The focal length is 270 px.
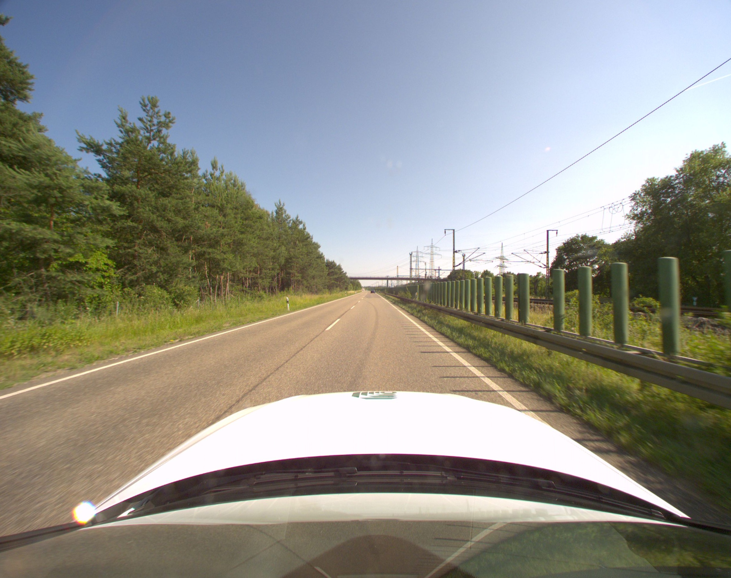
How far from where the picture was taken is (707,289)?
35278 mm

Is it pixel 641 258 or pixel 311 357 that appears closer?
pixel 311 357

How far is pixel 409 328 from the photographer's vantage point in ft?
35.6

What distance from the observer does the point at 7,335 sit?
7136 mm

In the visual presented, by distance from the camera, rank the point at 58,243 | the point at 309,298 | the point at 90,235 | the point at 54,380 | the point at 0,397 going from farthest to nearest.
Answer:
the point at 309,298 → the point at 90,235 → the point at 58,243 → the point at 54,380 → the point at 0,397

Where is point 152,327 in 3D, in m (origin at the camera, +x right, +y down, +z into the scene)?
(-8.02, 1.46, 10.08)

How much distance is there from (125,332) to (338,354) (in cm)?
763

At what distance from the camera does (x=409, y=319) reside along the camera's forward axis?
13.9m

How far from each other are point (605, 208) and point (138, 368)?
87.9 feet

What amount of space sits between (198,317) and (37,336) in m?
6.33

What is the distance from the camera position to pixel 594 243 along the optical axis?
6303 centimetres

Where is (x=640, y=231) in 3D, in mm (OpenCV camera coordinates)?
(40347, -8258, 40867)

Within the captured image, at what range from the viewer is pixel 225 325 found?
41.6ft

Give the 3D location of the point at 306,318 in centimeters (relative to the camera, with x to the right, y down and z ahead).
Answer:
(-356, 171, 1533)

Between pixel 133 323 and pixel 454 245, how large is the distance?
40614mm

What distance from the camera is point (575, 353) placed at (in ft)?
14.7

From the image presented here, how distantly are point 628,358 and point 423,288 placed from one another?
16.6 meters

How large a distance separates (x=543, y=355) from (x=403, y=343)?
3.47 metres

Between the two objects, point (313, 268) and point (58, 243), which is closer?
point (58, 243)

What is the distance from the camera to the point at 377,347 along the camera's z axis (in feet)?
23.9

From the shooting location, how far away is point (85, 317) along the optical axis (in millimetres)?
9444

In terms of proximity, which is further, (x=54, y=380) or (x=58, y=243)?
(x=58, y=243)

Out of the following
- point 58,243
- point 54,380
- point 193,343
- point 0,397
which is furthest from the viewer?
point 58,243
